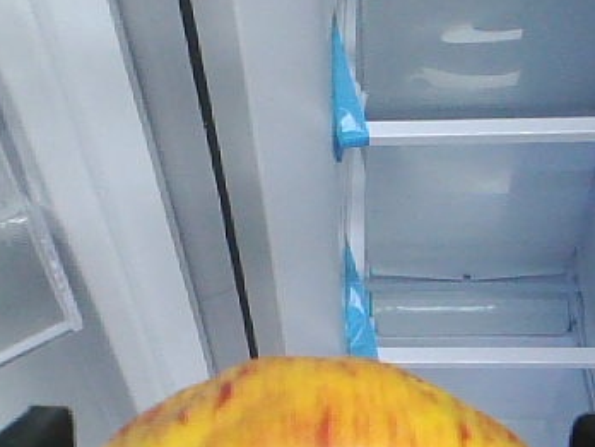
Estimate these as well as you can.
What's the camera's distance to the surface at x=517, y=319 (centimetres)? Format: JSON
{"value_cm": 109.9}

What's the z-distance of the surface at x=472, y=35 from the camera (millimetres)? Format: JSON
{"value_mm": 880}

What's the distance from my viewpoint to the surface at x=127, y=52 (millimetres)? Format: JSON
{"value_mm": 279}

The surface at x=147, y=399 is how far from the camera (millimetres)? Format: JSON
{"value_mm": 339}

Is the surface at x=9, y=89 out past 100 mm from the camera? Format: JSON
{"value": true}

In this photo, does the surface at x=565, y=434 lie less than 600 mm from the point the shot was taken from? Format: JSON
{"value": false}

